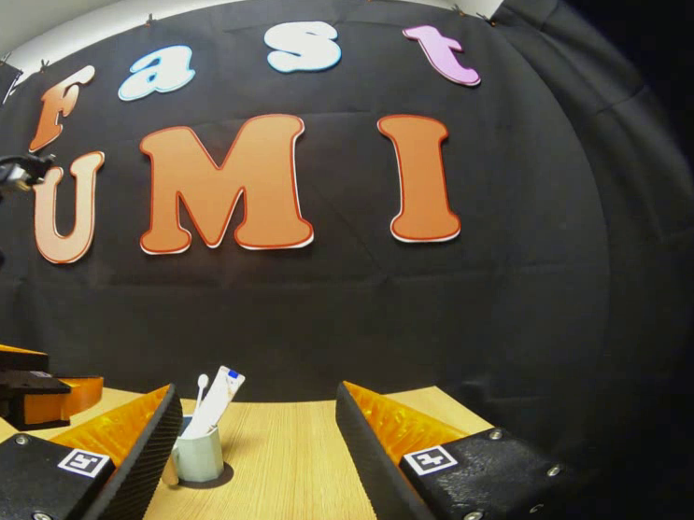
The spot at pixel (265, 149) lies at roughly 534mm from the camera.
From the viewpoint of this photo, the spot at pixel (94, 126) is 486mm away.
From the viewpoint of this photo, the spot at pixel (445, 368) is 617mm away.
Straight-line distance, the spot at pixel (265, 149) to the spot at pixel (148, 195): 275mm.
The spot at pixel (148, 195) lies at roughly 512mm from the camera.
The spot at pixel (333, 240) has a depth from the camera of 559mm.
The camera sees the spot at pixel (85, 77) at a depth of 472mm.
The real-world distance between the spot at pixel (94, 126) and the spot at pixel (85, 77) is approximately 282mm.
